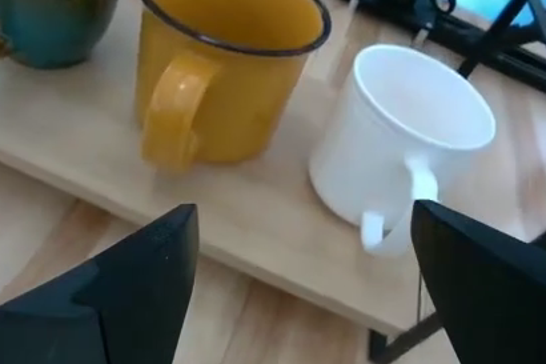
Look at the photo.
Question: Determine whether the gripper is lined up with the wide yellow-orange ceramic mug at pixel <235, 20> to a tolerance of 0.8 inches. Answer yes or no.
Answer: no

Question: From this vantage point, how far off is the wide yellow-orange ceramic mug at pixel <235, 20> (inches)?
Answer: 12 inches

